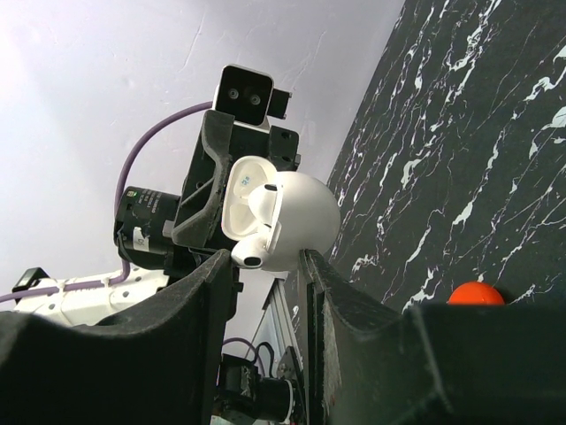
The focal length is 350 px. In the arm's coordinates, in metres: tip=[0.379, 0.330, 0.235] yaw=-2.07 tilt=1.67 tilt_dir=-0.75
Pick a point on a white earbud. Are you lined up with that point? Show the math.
White earbud: pixel (250, 254)
Where the gripper would land, going straight down: (264, 254)
Error right in the picture ≈ -0.001 m
Error up in the picture ≈ -0.003 m
Picture right, in the arm's axes = (cos(yaw), sin(yaw)) = (cos(-2.07), sin(-2.07)) = (-0.479, -0.878)
Picture up, in the arm's axes = (-sin(yaw), cos(yaw)) = (0.878, -0.479)
Move = error right · picture right + error up · picture up = -0.001 · (-0.479, -0.878) + (-0.003) · (0.878, -0.479) = (-0.002, 0.002) m
New position = tip + move = (0.379, 0.330) + (-0.002, 0.002) = (0.377, 0.332) m
Length of the move = √((-0.002)² + 0.002²) = 0.003 m
Lined up (within 0.02 m)? 0.003 < 0.02, so yes
